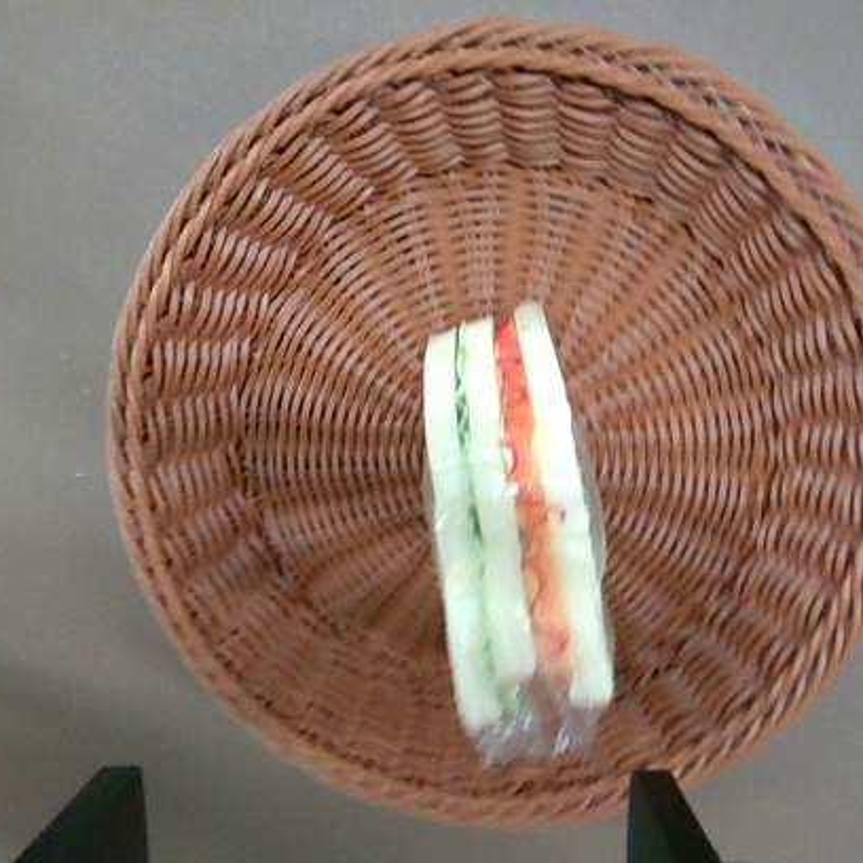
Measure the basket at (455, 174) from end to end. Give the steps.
Actual size: about 29.1 cm
Opposite edges: (184, 654), (846, 191)
Size in pixels = sqrt((846 - 184)^2 + (654 - 191)^2) = 808 px
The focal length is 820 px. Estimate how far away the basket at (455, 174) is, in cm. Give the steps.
Depth = focal length * actual size / size in pixels = 820 * 29.1 / 808 = 29.5 cm
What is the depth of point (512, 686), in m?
0.243
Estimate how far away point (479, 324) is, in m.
0.292
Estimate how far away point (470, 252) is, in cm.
31.9
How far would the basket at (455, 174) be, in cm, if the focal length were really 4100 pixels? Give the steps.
Depth = focal length * actual size / size in pixels = 4100 * 29.1 / 808 = 147.7 cm
